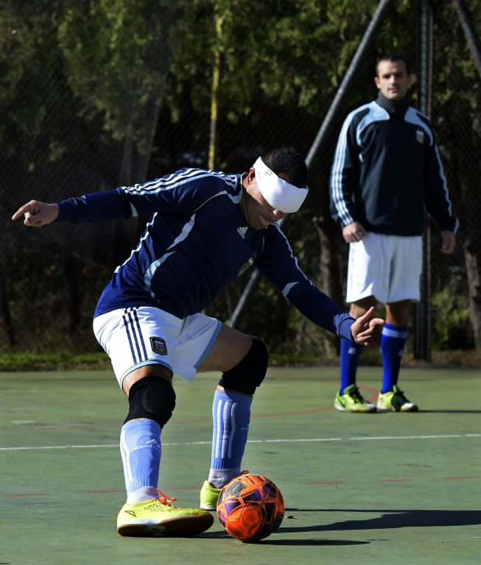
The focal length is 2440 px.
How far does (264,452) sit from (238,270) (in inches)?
114

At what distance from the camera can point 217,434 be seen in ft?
31.3

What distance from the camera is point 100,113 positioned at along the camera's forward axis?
22.4m

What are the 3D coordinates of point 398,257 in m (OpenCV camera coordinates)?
(1.04, -0.16, 16.14)

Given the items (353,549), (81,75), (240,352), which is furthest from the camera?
(81,75)

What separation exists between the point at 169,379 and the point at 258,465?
276cm

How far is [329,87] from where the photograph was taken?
2370 cm

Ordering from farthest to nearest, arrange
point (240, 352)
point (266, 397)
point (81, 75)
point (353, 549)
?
1. point (81, 75)
2. point (266, 397)
3. point (240, 352)
4. point (353, 549)

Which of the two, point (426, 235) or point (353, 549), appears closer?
point (353, 549)

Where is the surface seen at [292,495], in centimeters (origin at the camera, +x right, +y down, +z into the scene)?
(21, 86, 980)

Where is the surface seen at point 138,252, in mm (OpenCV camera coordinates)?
(-392, -114, 9359)

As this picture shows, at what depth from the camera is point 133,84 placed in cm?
2247

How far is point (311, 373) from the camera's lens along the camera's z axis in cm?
2183

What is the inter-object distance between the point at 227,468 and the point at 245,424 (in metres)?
0.21

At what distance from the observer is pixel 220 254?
9.20 meters

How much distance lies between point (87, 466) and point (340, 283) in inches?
529

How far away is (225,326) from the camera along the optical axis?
9.59m

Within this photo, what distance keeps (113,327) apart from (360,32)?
593 inches

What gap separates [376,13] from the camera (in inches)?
869

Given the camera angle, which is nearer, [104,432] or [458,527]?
[458,527]

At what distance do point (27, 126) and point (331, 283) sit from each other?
160 inches

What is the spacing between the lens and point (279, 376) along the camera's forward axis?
837 inches

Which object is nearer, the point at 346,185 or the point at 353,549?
the point at 353,549
